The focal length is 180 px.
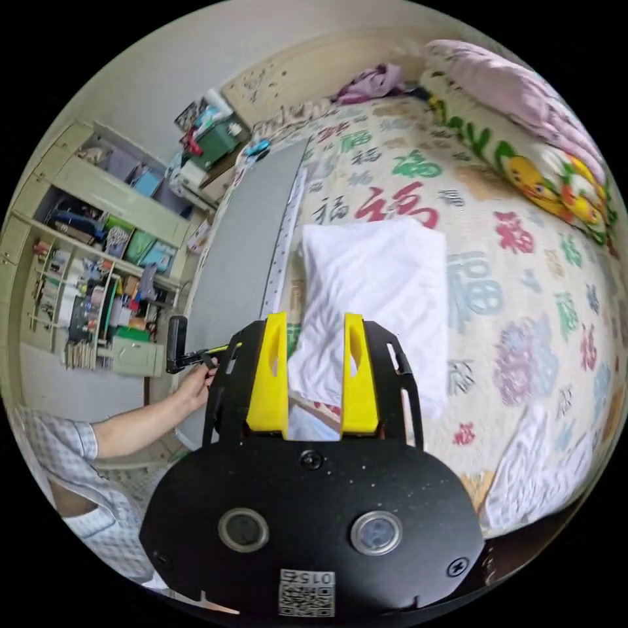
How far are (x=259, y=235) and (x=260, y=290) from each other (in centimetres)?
21.4

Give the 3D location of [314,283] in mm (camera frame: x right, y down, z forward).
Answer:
(-1, -69, 345)

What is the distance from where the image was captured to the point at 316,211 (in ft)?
1.547

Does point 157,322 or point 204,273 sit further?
point 157,322

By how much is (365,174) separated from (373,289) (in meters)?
0.416

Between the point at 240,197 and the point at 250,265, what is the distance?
18.91 inches

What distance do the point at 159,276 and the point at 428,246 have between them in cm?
222.3

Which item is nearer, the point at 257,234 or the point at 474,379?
the point at 474,379

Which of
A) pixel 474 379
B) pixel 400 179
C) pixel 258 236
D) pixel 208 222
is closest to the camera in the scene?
pixel 474 379

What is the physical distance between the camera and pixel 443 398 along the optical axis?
24.5 cm

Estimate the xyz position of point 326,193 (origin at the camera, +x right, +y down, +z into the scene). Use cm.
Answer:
(3.2, -37.7, 47.9)

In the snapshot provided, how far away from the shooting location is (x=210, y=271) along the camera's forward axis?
25.68 inches

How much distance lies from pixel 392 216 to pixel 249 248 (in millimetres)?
439

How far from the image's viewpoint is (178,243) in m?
1.690

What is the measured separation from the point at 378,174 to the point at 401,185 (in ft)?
0.304

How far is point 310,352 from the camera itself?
35.5 centimetres

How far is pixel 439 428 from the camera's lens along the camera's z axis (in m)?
0.243

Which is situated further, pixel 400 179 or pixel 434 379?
pixel 400 179

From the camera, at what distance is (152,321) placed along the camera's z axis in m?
1.784

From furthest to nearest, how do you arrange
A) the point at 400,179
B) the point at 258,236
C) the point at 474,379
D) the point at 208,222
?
1. the point at 208,222
2. the point at 258,236
3. the point at 400,179
4. the point at 474,379

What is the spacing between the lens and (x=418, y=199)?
34.9 centimetres

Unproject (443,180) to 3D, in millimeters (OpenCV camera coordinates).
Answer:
(339, -368, 330)

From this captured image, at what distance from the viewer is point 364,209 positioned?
407 mm
